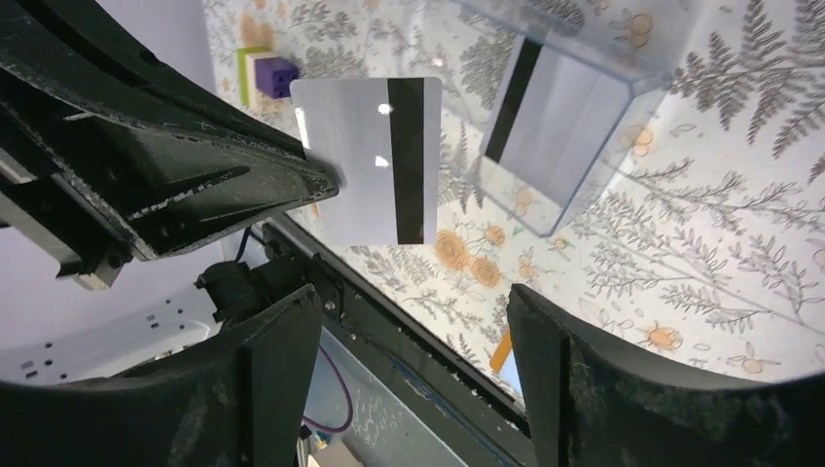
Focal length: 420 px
With the gripper as reference, the purple-and-green toy brick sits to the left.
The gripper's remaining advance to be level with the white credit card near x=371, y=117 is 54 millimetres.
The lateral offset of the white credit card near x=371, y=117 from the gripper fingertips is 16 millimetres to the left.
The forward offset of the purple-and-green toy brick from the gripper's fingertips along the tool axis is 338 millimetres.
